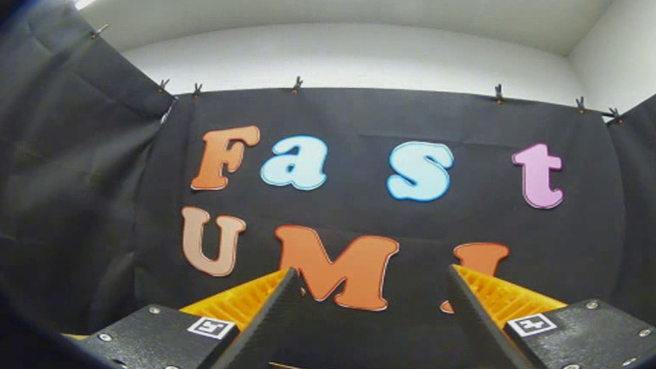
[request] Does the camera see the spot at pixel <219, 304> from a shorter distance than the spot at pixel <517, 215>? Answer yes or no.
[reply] yes
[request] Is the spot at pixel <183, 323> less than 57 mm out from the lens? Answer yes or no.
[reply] no
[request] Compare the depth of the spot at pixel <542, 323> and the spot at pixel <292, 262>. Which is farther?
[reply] the spot at pixel <292, 262>
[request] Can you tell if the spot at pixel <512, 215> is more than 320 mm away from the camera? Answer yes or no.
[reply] yes
